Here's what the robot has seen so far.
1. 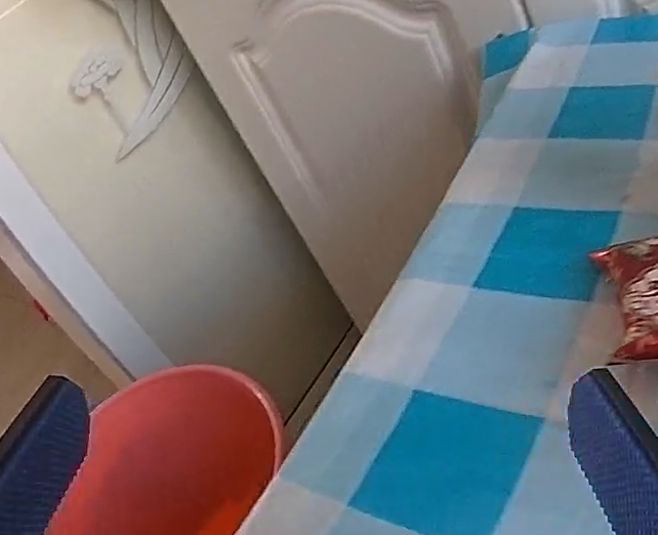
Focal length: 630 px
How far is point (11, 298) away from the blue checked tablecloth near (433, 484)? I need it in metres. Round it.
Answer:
2.19 m
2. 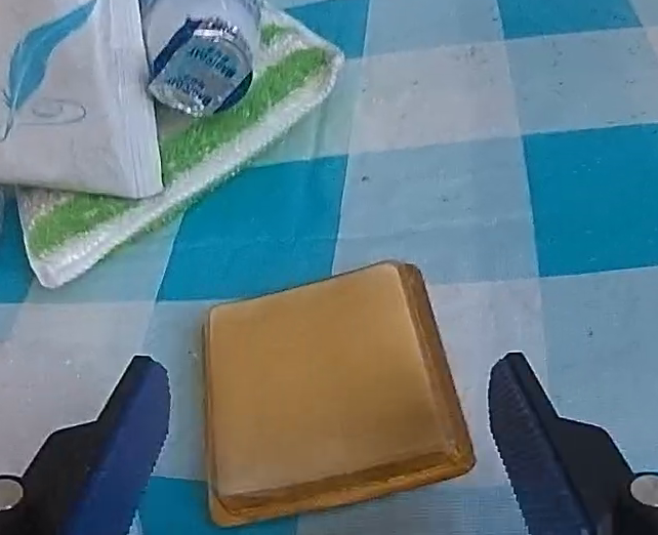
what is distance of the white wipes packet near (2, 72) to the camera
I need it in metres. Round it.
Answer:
0.18 m
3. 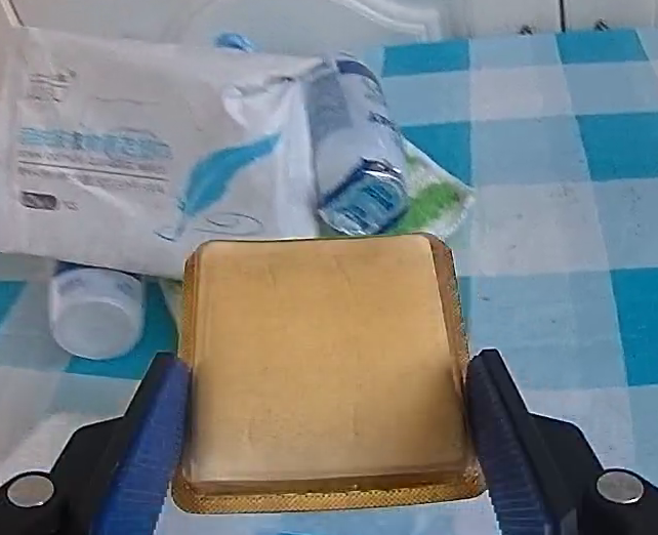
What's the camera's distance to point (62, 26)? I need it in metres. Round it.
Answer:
0.44 m
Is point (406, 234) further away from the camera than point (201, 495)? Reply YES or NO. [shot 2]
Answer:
YES
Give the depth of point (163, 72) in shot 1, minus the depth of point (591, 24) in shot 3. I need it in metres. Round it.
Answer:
0.38 m
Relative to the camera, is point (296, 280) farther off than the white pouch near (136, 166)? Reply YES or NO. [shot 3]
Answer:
NO
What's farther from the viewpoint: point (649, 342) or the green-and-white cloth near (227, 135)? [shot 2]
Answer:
The green-and-white cloth near (227, 135)
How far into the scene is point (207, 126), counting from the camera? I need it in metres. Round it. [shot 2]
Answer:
0.20 m
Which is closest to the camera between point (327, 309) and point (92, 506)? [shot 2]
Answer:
Point (92, 506)
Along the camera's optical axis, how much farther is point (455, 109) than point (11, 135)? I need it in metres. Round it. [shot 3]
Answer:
0.10 m
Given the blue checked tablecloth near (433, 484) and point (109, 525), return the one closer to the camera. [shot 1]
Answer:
The blue checked tablecloth near (433, 484)
